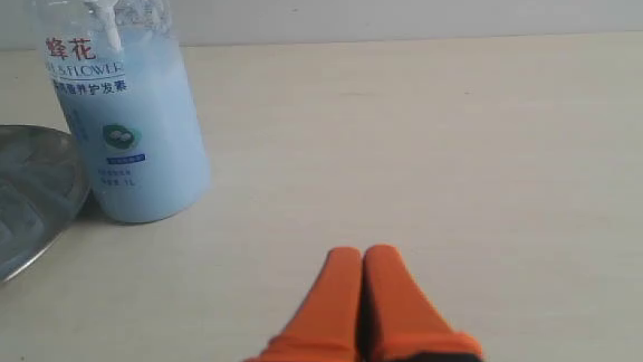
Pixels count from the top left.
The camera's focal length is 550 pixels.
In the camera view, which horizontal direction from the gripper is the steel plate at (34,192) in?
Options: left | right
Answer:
left
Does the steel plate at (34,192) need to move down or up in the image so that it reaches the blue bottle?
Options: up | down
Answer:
up
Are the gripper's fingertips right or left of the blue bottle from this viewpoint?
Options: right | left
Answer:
right
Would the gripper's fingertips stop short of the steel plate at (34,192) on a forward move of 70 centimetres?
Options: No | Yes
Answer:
No
